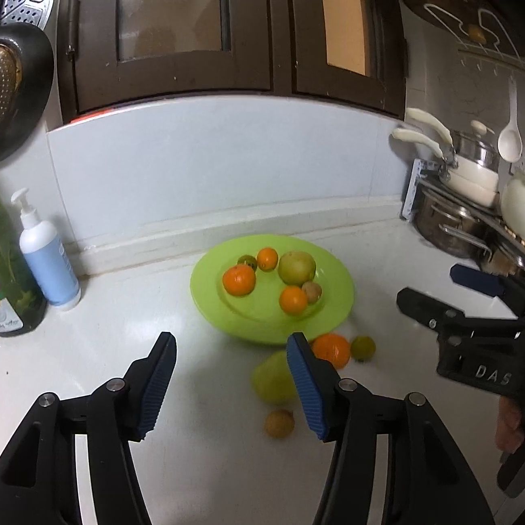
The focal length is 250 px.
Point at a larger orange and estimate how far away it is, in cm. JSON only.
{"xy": [239, 279], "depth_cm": 30.7}
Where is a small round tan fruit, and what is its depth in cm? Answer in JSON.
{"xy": [280, 421], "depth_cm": 17.7}
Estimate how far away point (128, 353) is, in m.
0.26
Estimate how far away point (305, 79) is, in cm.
35.1
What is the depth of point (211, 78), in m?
0.32
